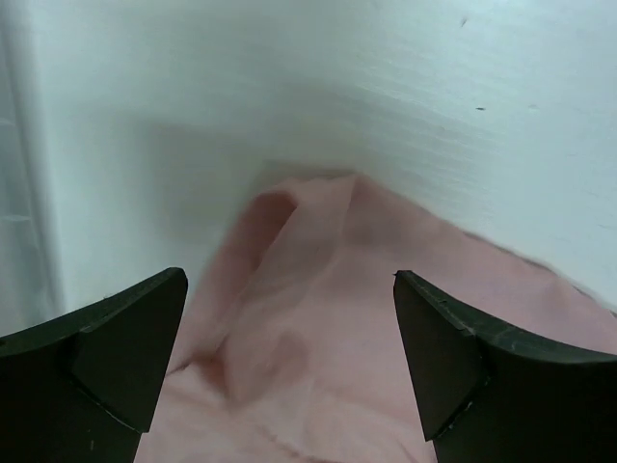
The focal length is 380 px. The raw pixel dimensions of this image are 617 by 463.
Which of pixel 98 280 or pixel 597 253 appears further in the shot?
pixel 98 280

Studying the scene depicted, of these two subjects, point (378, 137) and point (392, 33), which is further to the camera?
point (378, 137)

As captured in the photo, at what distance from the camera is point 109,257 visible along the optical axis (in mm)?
217

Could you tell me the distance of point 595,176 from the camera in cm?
15.3

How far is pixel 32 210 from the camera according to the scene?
0.207m

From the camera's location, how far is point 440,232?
0.181m

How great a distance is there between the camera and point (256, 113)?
0.155 m

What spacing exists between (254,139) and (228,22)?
0.148ft

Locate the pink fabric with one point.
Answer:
(329, 328)

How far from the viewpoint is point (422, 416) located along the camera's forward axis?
0.116m

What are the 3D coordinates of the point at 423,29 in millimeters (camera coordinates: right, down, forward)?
(42, -71, 130)

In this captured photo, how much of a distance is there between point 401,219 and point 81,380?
0.141 metres

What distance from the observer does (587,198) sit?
0.521 ft

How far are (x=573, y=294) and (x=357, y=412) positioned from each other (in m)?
0.156

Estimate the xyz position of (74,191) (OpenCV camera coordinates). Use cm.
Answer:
(-11.6, -2.2, 19.2)

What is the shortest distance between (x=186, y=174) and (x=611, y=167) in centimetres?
18.0

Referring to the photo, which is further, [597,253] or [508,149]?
[597,253]

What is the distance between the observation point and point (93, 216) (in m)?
0.200
